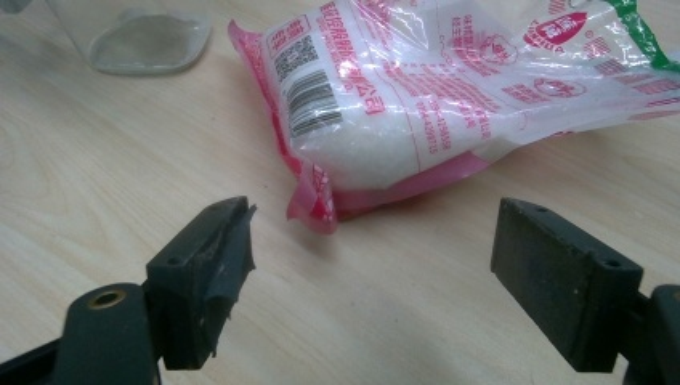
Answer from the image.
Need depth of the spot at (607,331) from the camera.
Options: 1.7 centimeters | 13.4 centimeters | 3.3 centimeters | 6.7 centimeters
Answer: 6.7 centimeters
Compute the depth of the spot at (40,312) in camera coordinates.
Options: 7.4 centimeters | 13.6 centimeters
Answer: 13.6 centimeters
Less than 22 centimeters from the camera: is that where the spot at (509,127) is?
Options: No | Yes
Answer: Yes
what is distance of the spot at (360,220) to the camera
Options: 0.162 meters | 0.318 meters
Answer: 0.162 meters
